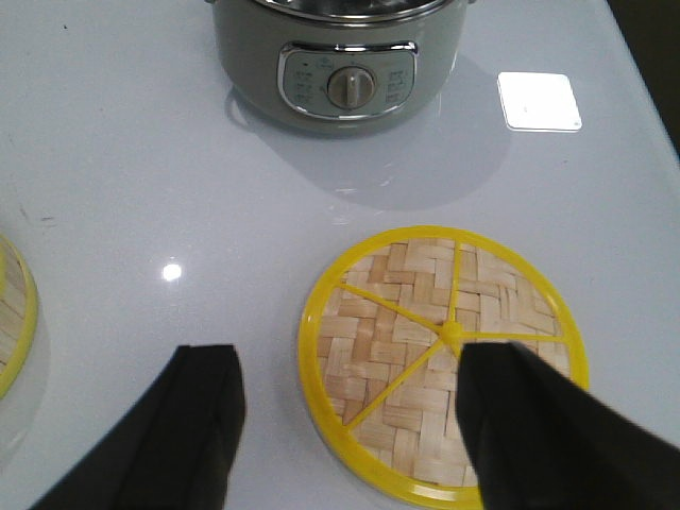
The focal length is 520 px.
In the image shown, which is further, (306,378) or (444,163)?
(444,163)

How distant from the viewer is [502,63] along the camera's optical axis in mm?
612

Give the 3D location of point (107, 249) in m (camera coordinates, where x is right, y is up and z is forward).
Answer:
(-0.197, -0.006, 0.454)

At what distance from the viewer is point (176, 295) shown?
1.427 ft

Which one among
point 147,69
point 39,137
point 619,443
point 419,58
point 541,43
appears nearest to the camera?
point 619,443

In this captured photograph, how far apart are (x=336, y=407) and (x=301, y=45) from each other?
0.285 m

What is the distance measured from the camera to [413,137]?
54.3 cm

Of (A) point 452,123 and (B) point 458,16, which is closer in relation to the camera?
(B) point 458,16

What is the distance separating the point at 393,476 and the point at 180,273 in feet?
0.769

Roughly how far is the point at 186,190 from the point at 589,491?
0.461 metres

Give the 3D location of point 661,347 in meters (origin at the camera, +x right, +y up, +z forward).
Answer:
(0.268, -0.087, 0.436)

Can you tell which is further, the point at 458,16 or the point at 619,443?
the point at 458,16

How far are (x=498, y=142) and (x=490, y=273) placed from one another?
0.177 meters

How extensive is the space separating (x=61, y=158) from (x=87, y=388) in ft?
0.760

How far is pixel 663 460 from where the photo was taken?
7.2cm

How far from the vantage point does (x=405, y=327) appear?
0.392m

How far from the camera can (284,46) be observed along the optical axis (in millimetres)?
434

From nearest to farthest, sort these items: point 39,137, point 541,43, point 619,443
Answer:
point 619,443
point 39,137
point 541,43

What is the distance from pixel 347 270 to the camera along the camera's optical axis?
432 millimetres

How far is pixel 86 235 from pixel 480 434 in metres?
0.440

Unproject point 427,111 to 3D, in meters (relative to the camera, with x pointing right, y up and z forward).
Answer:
(0.098, 0.142, 0.565)

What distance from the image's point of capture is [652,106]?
587 mm

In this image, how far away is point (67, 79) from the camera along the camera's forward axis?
1.832 feet
